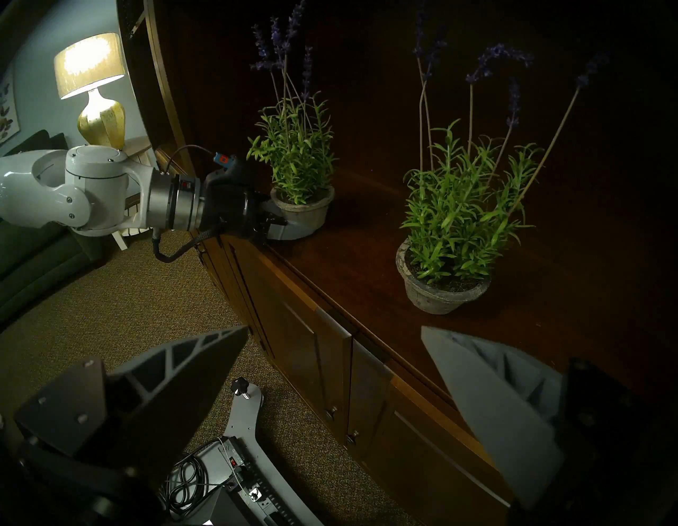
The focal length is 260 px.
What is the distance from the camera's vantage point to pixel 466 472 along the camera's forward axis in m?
0.230

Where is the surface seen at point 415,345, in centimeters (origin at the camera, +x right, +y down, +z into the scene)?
(8.6, 9.0, 26.8)

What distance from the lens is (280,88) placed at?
20.10 inches

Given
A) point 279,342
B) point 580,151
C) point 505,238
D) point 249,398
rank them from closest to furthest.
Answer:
1. point 505,238
2. point 580,151
3. point 279,342
4. point 249,398

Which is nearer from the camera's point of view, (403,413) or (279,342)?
(403,413)

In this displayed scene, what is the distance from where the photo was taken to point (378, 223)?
43.6 centimetres

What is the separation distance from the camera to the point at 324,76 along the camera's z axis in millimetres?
498

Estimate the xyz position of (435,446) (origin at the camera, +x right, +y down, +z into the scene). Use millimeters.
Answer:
(111, 204, 256)

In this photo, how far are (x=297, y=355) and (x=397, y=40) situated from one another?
1.969ft

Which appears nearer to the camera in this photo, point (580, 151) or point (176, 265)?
point (580, 151)

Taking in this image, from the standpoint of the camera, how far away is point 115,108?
4.087ft

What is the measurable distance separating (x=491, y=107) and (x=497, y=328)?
0.953 feet

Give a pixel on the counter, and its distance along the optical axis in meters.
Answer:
(366, 272), 0.350 meters

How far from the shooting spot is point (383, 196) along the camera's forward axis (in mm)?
504

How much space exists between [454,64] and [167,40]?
1.443 ft

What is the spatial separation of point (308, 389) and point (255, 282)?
1.090ft

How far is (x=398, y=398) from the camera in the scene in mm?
262

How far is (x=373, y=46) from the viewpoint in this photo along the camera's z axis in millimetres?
385
